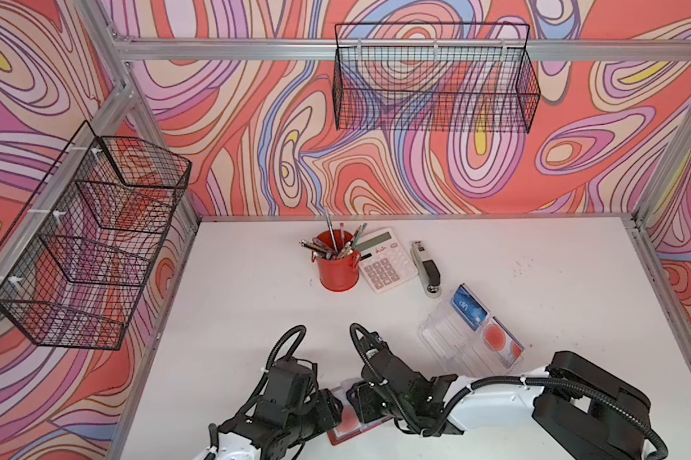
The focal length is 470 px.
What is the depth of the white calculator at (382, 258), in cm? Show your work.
Opposite edges: (359, 270), (405, 247)
Physical size ~ 12.8 cm
Apparent size = sqrt((405 - 359)**2 + (270 - 247)**2) = 51 px
Depth = focal length * physical size / apparent size = 470 * 12.8 / 51 = 118.0 cm
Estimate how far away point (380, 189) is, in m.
1.22
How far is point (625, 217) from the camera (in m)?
1.28
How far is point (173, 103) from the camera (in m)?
1.02
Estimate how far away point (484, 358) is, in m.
0.92
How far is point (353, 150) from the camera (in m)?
1.12
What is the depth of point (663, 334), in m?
1.03
